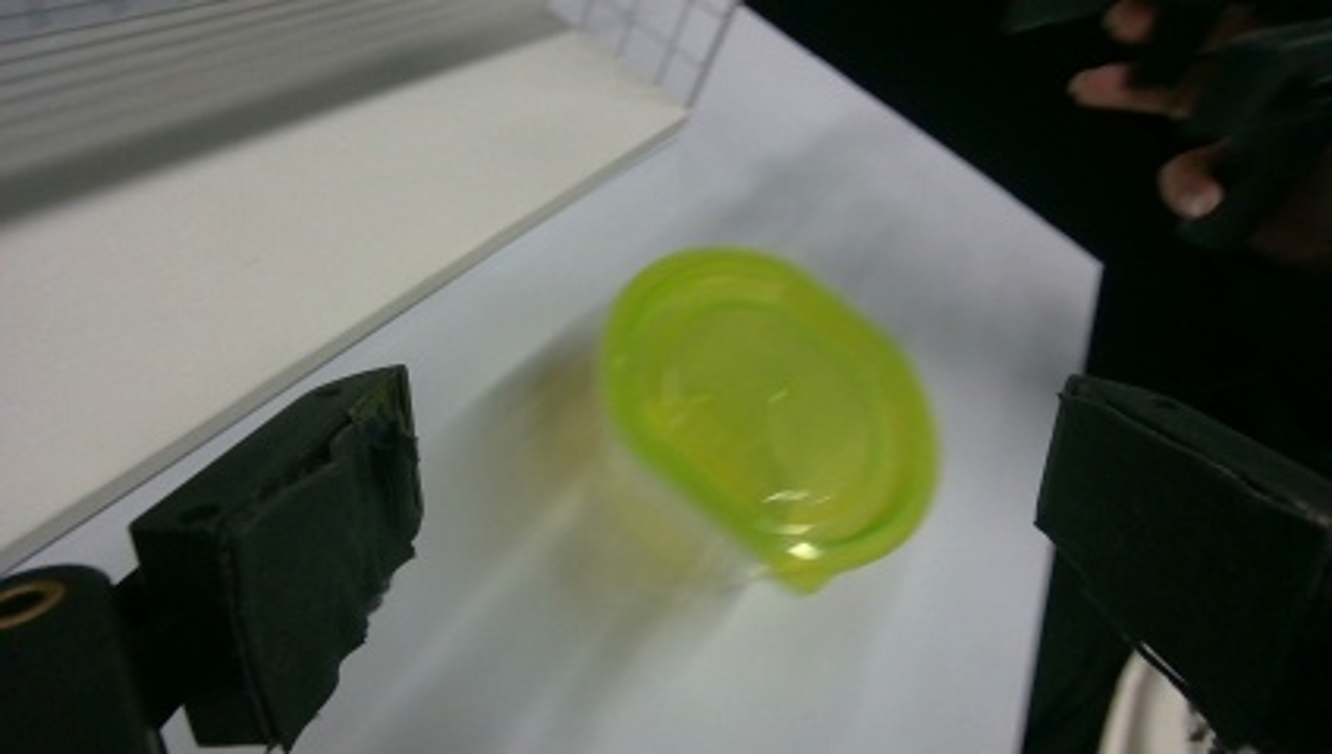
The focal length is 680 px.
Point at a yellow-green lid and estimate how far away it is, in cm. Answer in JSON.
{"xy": [764, 397], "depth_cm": 20.0}
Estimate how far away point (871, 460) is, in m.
0.20
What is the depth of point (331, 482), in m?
0.07
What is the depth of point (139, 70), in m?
0.23
